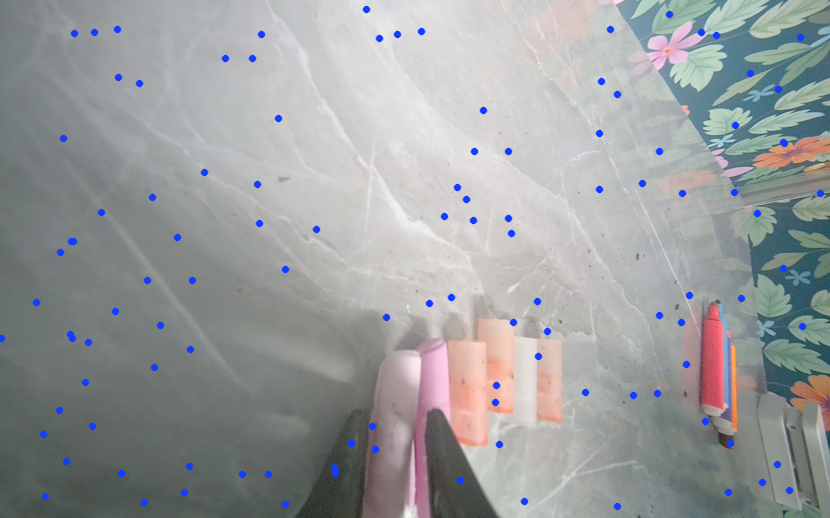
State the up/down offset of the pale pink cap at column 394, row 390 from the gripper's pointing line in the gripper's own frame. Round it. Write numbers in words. up by one centimetre
